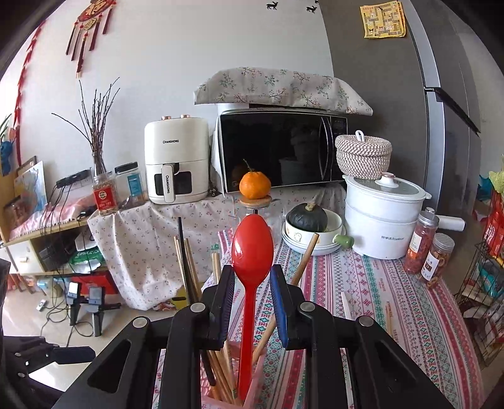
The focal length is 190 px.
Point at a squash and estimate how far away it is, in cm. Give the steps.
Position in the image: (307, 216)
Edges: (288, 213), (327, 219)
Span in pixels = √((327 − 288)² + (219 − 213)²) = 39 px
Physical span ≈ 9.9 cm
Depth = focal length × physical span / span in pixels = 190 × 9.9 / 39 = 48.2 cm
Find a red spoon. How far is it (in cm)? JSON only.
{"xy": [252, 242], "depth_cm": 12.5}
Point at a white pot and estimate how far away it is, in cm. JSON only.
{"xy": [392, 199], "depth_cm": 32.9}
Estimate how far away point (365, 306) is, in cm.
29.8
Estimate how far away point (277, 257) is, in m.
0.47
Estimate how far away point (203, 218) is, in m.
0.64
